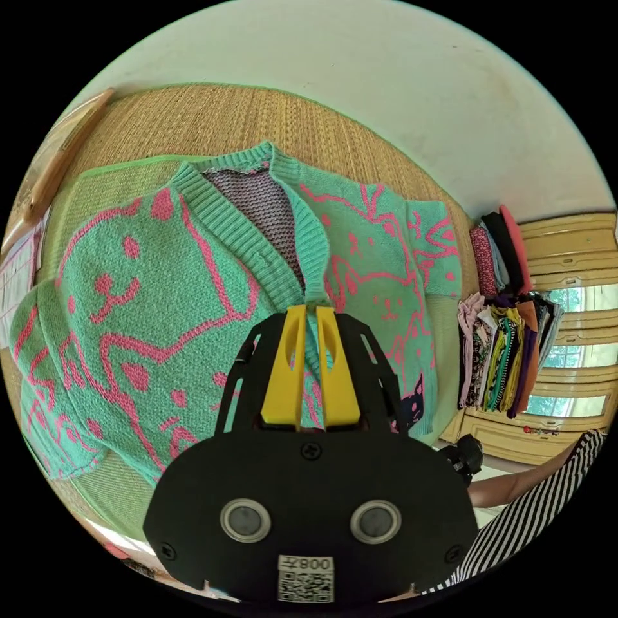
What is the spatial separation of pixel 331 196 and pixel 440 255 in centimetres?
25.6

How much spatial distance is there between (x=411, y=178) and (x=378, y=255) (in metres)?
0.394

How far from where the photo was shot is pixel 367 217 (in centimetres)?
29.2

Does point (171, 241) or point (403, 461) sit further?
point (171, 241)

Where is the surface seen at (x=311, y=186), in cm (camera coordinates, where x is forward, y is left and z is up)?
(23.9, 0.2, 19.7)

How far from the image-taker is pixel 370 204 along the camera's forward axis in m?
0.289

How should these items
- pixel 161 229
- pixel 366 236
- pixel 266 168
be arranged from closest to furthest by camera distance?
pixel 161 229 → pixel 266 168 → pixel 366 236

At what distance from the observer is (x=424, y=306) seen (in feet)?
1.151

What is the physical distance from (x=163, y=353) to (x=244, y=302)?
10.8 centimetres

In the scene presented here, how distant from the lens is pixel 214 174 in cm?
17.3

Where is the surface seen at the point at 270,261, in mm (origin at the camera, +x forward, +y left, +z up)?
(210, 51, 64)

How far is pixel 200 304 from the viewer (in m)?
0.176

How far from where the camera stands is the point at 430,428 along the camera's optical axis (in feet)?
1.283

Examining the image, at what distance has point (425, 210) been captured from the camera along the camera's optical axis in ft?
1.062

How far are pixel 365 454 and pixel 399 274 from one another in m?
0.338

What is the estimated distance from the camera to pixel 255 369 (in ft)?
0.258

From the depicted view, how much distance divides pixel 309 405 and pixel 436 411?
0.477 m

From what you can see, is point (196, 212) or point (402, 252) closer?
point (196, 212)

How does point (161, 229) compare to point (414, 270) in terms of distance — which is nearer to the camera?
point (161, 229)

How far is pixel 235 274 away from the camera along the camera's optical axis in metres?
0.188

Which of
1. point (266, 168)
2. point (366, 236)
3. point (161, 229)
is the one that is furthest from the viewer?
point (366, 236)

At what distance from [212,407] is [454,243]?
0.513m

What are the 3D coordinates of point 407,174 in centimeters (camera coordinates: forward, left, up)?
(41.8, -29.7, 43.8)
